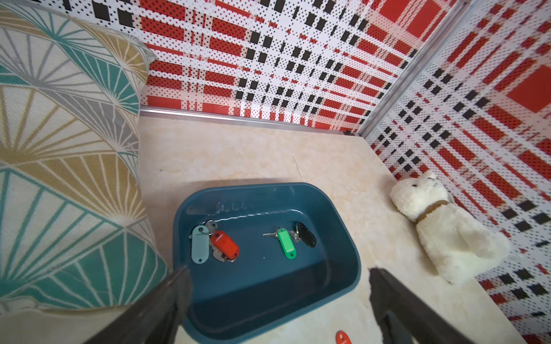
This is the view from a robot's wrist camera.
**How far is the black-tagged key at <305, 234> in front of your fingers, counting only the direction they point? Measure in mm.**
201

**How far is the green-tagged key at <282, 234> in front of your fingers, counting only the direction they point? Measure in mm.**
186

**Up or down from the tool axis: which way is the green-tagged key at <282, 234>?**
down

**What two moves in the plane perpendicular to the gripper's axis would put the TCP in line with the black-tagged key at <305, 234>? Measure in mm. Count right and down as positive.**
(48, 168)

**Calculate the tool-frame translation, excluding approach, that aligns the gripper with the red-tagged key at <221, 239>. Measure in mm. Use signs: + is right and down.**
(-84, 126)

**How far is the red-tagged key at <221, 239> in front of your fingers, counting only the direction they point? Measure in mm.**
149

